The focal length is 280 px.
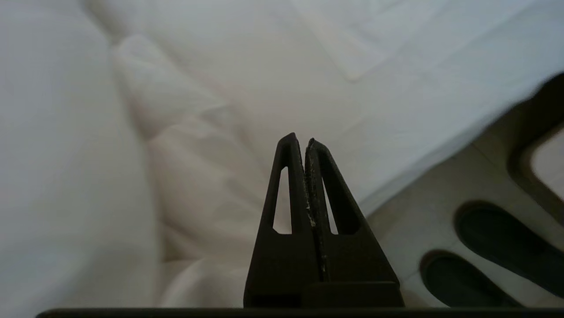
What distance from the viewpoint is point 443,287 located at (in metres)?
0.70

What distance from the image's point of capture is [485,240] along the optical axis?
0.72 meters
